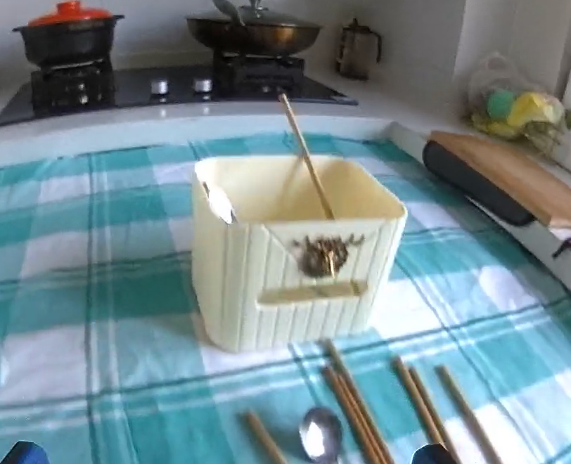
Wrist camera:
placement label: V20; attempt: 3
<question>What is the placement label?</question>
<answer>V20</answer>
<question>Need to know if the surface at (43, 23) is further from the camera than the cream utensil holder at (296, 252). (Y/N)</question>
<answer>Y</answer>
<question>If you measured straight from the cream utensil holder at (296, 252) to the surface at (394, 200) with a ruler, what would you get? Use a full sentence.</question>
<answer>The distance separating the cream utensil holder at (296, 252) and the surface at (394, 200) is roughly 10.8 centimetres.</answer>
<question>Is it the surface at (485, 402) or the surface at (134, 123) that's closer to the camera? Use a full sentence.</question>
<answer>Between the surface at (485, 402) and the surface at (134, 123), the one that comes first in depth is the surface at (485, 402).</answer>
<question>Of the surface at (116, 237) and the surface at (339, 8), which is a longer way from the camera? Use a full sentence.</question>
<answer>Between the surface at (116, 237) and the surface at (339, 8), the one lying at greater depth is the surface at (339, 8).</answer>
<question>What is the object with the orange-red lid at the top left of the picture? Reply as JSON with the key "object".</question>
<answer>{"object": "cooking pot"}</answer>
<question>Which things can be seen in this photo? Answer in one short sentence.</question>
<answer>There is a cream container, chopsticks, spoons, a checked cloth, a stove with a pot and a pan, a wooden board and a plastic bag.</answer>
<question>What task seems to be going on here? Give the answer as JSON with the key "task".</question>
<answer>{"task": "putting chopsticks and spoons into the cream container"}</answer>
